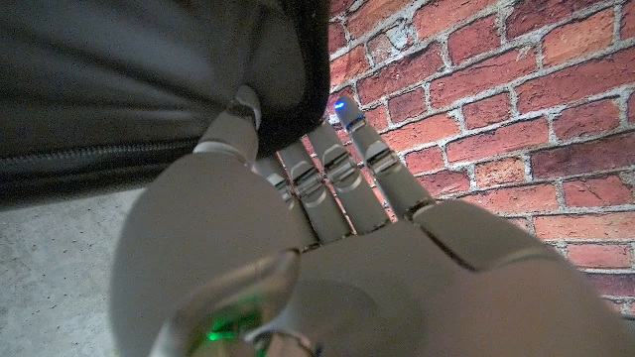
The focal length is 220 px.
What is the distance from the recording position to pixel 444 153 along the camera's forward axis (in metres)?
0.533

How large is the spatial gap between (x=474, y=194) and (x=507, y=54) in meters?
0.278

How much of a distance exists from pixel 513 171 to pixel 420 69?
0.290 meters

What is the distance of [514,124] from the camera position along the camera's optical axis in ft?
1.506

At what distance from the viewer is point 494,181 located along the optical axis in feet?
1.672

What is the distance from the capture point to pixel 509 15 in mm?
403

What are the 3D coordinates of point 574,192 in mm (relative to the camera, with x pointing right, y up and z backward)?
(533, -16, -448)

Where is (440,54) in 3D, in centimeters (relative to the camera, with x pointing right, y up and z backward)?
(27.0, 25.3, -46.7)

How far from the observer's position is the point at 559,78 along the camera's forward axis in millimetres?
408

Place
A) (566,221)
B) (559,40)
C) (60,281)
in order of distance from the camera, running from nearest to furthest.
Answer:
(559,40) < (566,221) < (60,281)

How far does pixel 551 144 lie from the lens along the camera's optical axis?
0.446m

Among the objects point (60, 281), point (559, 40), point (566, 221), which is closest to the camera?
point (559, 40)

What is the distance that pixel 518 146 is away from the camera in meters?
0.470

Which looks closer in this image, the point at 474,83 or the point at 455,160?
the point at 474,83

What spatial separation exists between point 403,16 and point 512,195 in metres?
0.440

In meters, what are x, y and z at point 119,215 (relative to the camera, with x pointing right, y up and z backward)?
(-0.681, -0.102, -0.779)

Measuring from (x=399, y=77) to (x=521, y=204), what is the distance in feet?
1.253

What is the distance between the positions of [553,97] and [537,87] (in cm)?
3.2

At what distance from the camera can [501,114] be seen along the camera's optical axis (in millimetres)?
462

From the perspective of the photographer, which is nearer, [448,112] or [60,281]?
[448,112]

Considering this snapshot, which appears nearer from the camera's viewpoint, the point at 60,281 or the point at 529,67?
the point at 529,67

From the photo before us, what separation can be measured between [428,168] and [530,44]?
0.900ft

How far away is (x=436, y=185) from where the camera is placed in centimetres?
56.9
